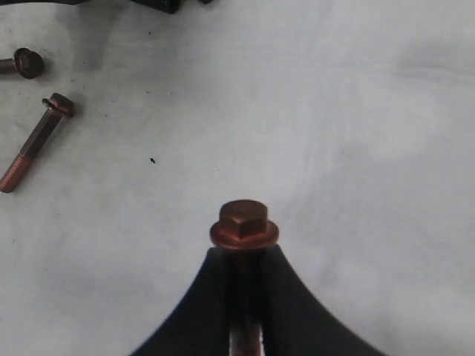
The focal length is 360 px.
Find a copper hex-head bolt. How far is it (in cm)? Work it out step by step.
Pixel: (243, 228)
Opposite edges: (244, 200), (244, 249)
Apparent size = 249 − 200 = 49 px
Actual size ≈ 1.4 cm
Depth = focal length × actual size / apparent size = 360 × 1.4 / 49 = 10.3 cm
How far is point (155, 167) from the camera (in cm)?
23.1
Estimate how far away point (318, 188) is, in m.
0.21
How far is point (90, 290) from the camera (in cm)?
22.7
